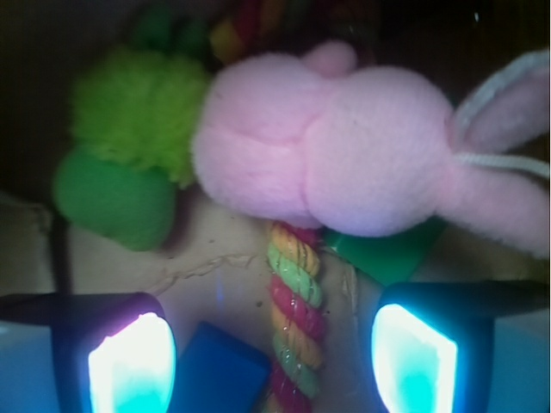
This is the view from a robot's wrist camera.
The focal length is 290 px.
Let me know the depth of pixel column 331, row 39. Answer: About 92 mm from the camera.
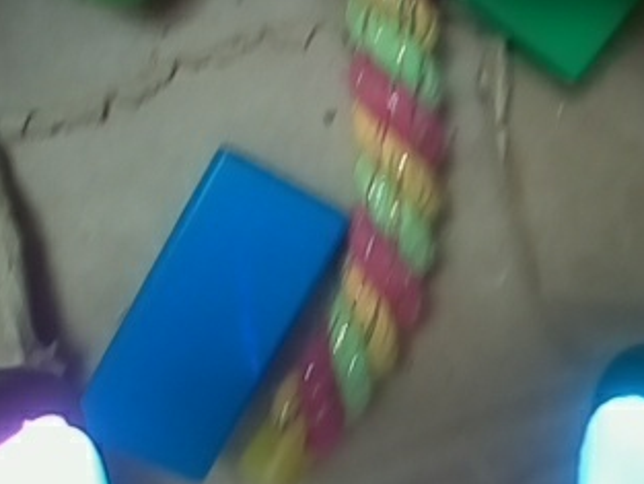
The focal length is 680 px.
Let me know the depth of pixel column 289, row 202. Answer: About 133 mm from the camera.
